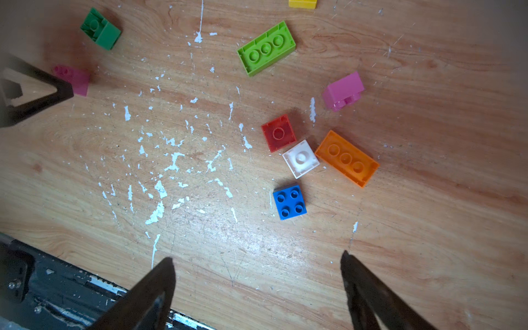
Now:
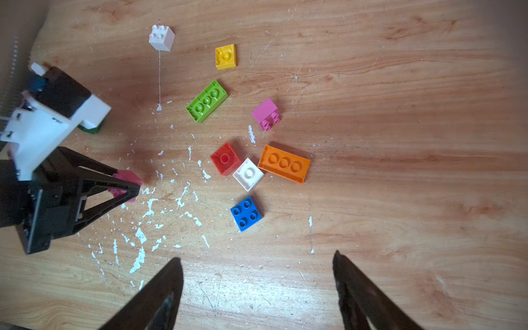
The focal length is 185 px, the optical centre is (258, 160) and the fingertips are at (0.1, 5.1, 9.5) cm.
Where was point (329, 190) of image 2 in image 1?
[386, 201]
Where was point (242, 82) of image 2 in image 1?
[317, 36]
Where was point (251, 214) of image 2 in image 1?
[297, 206]
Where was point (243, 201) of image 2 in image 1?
[290, 190]
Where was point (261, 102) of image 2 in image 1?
[338, 73]
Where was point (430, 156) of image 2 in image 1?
[514, 197]
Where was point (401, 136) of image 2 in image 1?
[491, 165]
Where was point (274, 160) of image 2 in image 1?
[335, 151]
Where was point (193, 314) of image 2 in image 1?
[210, 278]
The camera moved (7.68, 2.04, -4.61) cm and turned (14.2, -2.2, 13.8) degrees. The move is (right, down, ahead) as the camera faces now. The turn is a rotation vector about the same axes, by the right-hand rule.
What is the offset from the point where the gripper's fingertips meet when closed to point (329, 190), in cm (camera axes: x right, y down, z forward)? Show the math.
Match in image 1: (386, 201)
Lens distortion: small
Corrected for the turn = (386, 201) rotated by (-14.2, 2.2, -13.8) degrees = (419, 217)
Shift in x = 419 − 329 = 90 px
Pixels from centre = 419 − 258 = 161 px
Depth = (focal length × move right − pixels from centre × move ahead) ÷ shift = (185 × 7.68 − 161 × (-4.61)) ÷ 90 = (1420.8 − (-742.21)) ÷ 90 = 2163.01 ÷ 90 = 24.0 cm
Right of the camera ≈ 9.3 cm
Down from the camera ≈ 3.7 cm
From the fingertips = (right, down, depth) − fingertips = (9.3, 3.7, 24.0) − (0.1, 5.1, 9.5) = (9.2, -1.4, 14.5) cm
Between the fingers? no
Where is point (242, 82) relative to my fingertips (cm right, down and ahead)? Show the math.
Match in image 1: (317, 36)
Lens distortion: small
Corrected for the turn = (317, 36) rotated by (-14.2, 2.2, -13.8) degrees = (294, 83)
Shift in x = 294 − 242 = 52 px
Pixels from centre = 294 − 258 = 36 px
Depth = (focal length × move right − pixels from centre × move ahead) ÷ shift = (185 × 7.68 − 36 × (-4.61)) ÷ 52 = (1420.8 − (-165.96)) ÷ 52 = 1586.76 ÷ 52 = 30.5 cm
Right of the camera ≈ -2.6 cm
Down from the camera ≈ -12.0 cm
From the fingertips = (right, down, depth) − fingertips = (-2.6, -12.0, 30.5) − (0.1, 5.1, 9.5) = (-2.7, -17.1, 21.0) cm
Between the fingers? no
